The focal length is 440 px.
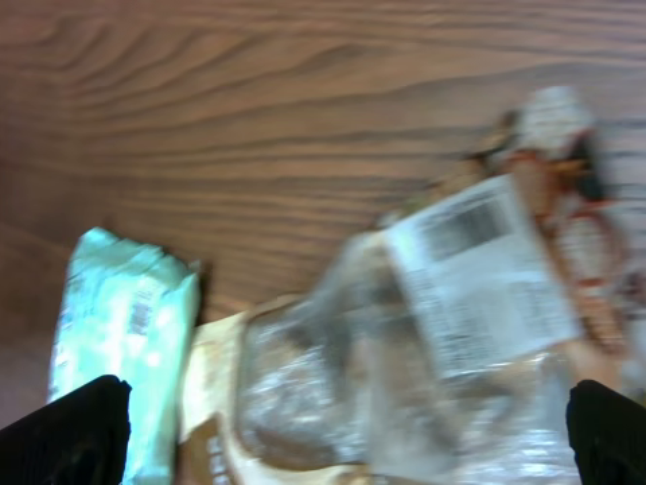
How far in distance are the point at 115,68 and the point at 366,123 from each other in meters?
0.145

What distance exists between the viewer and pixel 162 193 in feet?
0.735

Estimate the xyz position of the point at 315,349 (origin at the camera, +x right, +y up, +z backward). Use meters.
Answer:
(-0.002, -0.038, -0.157)

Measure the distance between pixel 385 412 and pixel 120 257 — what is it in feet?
0.495

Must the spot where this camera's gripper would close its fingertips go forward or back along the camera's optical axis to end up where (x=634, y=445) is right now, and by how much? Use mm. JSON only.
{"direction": "back", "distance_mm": 24}

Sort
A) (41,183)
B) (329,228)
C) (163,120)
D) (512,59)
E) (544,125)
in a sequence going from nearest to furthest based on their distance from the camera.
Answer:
(544,125) → (512,59) → (329,228) → (163,120) → (41,183)

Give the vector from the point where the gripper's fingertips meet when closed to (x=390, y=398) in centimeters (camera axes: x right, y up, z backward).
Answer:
(1.4, -1.6, -4.6)

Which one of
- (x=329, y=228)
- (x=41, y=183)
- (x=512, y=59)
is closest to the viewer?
(x=512, y=59)

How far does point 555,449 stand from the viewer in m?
0.108

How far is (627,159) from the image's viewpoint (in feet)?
0.436

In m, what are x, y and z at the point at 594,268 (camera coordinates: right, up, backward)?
(0.074, -0.007, -0.113)

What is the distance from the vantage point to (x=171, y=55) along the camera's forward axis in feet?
0.710

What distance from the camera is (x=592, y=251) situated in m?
0.114

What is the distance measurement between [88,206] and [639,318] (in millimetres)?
263

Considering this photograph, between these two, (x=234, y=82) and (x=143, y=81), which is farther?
(x=143, y=81)

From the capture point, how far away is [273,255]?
0.196 meters

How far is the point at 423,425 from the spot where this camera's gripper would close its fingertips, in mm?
47

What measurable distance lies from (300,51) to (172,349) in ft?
0.460

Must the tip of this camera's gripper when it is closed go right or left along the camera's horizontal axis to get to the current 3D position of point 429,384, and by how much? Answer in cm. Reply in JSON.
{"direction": "right", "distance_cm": 2.4}

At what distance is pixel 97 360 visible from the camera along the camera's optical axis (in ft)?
0.715

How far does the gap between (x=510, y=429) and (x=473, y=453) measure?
0.047ft

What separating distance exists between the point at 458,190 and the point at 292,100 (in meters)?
0.092

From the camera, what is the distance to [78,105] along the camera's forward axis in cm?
24.8

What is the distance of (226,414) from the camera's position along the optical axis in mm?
173

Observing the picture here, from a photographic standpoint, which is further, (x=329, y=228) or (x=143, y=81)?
(x=143, y=81)

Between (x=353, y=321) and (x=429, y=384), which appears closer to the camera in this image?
(x=429, y=384)

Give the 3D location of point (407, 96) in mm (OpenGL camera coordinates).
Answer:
(33, 56, -165)
